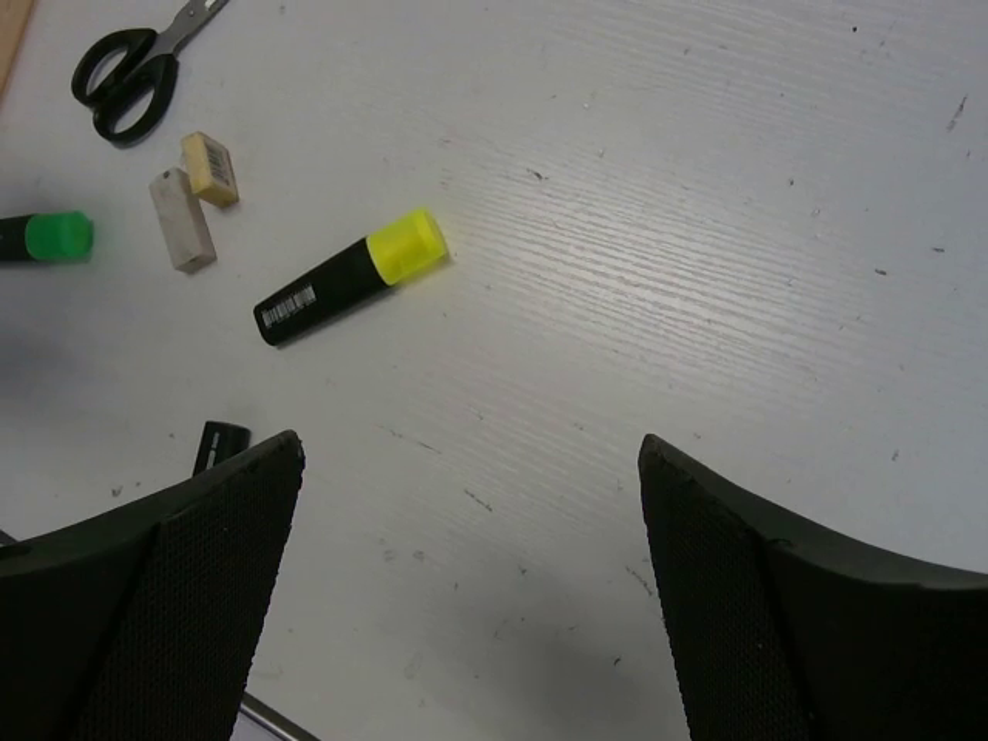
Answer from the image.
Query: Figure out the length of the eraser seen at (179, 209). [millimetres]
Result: ~57 millimetres
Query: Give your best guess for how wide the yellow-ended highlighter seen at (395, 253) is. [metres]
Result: ~0.025 metres
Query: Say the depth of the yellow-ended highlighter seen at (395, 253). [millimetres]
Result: ~282 millimetres
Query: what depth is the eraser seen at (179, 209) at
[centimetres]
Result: ~32.3 centimetres
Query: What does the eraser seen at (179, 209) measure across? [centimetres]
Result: ~2.4 centimetres
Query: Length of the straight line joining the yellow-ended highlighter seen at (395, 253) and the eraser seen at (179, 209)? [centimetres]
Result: ~13.5 centimetres
